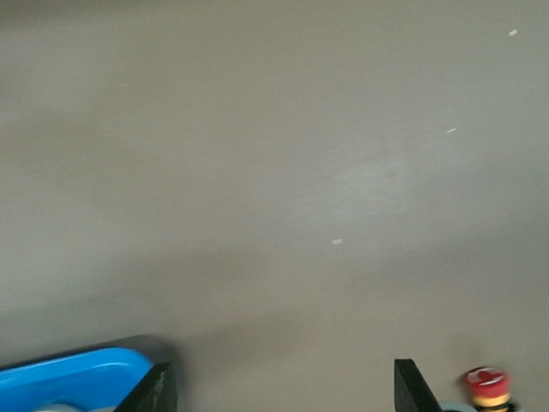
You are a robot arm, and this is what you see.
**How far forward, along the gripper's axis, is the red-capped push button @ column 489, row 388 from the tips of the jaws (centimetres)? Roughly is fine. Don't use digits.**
eighteen centimetres

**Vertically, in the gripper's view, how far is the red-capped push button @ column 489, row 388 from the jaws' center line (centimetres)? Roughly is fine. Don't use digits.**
down: eleven centimetres

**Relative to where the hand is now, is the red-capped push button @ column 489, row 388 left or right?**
right

